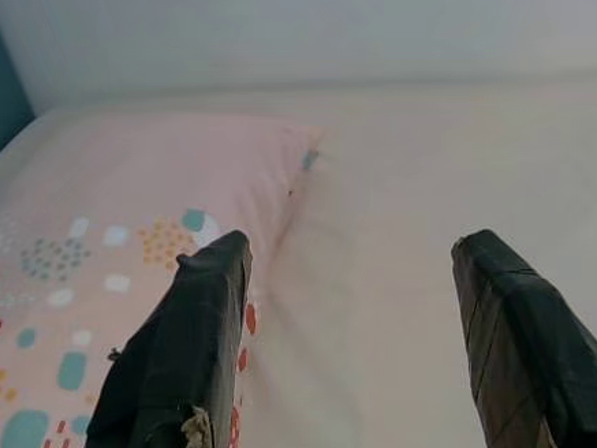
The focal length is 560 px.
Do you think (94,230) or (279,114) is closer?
(94,230)

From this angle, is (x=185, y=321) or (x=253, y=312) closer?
(x=185, y=321)

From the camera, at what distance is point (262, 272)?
55.2cm

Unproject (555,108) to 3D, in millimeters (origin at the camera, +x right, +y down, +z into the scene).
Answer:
(399, -180, 859)

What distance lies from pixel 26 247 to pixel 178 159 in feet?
0.572

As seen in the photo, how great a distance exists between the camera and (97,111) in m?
0.988

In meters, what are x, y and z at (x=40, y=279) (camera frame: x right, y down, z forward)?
(-0.206, 0.044, 0.448)

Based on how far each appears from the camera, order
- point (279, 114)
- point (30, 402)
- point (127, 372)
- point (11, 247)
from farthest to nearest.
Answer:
point (279, 114)
point (11, 247)
point (30, 402)
point (127, 372)

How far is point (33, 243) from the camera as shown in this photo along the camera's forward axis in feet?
1.595

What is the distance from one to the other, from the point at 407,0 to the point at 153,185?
0.573m

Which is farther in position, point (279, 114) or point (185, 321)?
point (279, 114)

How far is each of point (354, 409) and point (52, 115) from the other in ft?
2.596

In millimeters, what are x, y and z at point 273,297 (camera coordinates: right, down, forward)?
(-27, 79, 619)

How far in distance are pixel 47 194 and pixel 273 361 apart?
274 millimetres

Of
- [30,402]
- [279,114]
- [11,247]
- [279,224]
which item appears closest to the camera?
[30,402]

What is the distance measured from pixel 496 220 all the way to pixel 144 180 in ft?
1.355

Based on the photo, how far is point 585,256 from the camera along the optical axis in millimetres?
618

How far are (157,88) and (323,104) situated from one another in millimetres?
318

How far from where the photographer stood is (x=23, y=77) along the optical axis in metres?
1.015

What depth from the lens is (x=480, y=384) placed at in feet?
0.301

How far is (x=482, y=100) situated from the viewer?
0.896m

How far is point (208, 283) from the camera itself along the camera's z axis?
0.280ft

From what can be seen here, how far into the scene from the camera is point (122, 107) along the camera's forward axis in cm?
98.6
